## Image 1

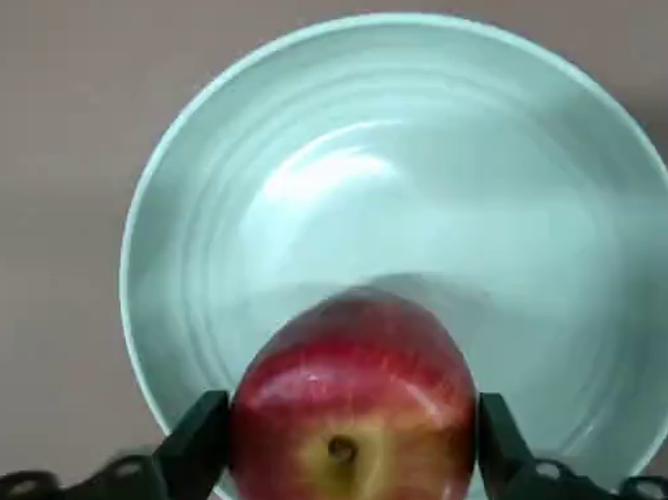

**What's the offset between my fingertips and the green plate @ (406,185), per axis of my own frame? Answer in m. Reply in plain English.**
To touch the green plate @ (406,185), the robot must shift its gripper 0.017 metres to the right, 0.068 metres up and 0.037 metres forward.

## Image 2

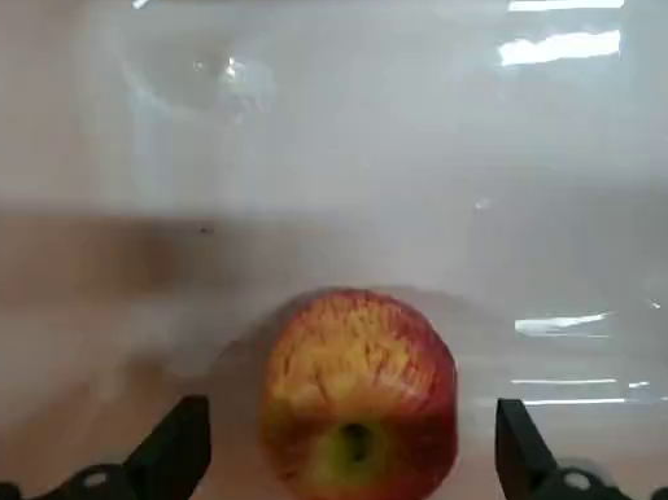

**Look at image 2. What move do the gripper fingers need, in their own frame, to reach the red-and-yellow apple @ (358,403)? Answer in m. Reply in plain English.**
The hand-frame displacement from the fingertips to the red-and-yellow apple @ (358,403) is 0.002 metres to the right, 0.007 metres up and 0.013 metres back.

